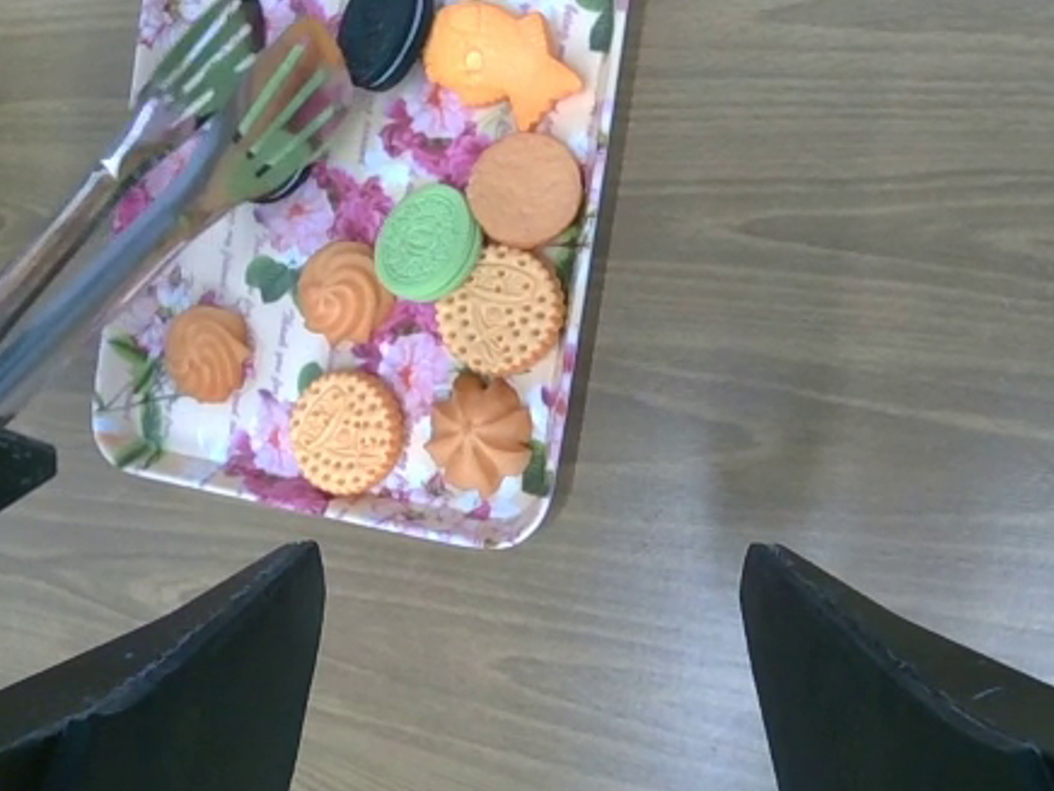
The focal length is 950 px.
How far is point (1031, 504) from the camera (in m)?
0.295
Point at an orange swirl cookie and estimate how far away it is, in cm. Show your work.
Pixel: (344, 303)
Endpoints: (346, 243), (346, 339)
Apparent size = 339 − 243 = 96 px
Physical size ≈ 3.7 cm
Depth = focal length × physical size / apparent size = 950 × 3.7 / 96 = 36.6 cm
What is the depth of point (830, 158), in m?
0.315
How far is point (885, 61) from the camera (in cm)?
30.8
